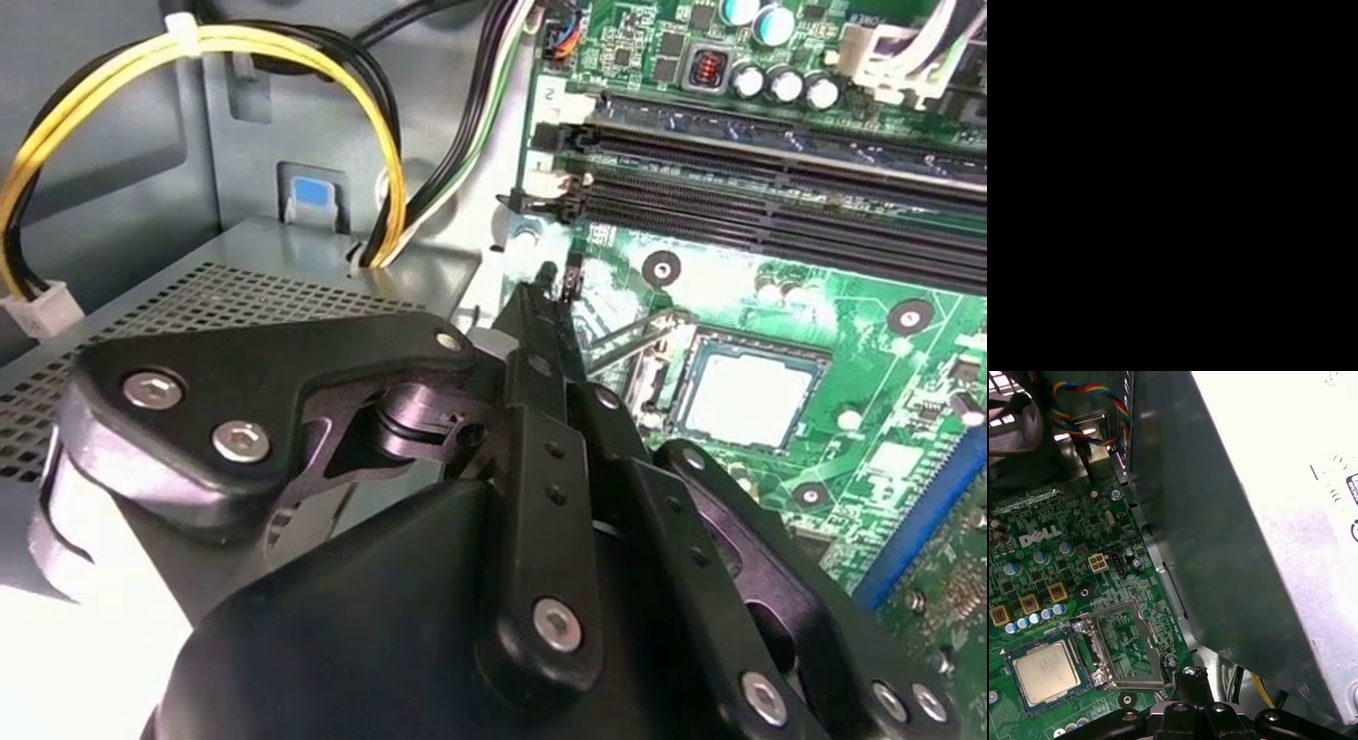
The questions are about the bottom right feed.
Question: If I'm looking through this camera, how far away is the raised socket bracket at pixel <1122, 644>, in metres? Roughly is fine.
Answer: Approx. 0.20 metres

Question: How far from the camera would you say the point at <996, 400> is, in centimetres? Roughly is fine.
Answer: Approx. 13 centimetres

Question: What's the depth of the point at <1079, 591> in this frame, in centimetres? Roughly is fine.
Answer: Approx. 20 centimetres

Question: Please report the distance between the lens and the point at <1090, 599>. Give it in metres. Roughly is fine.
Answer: Approx. 0.20 metres

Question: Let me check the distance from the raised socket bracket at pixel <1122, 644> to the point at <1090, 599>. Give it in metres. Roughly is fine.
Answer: Approx. 0.04 metres

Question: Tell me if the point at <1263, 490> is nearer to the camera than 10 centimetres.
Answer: Yes

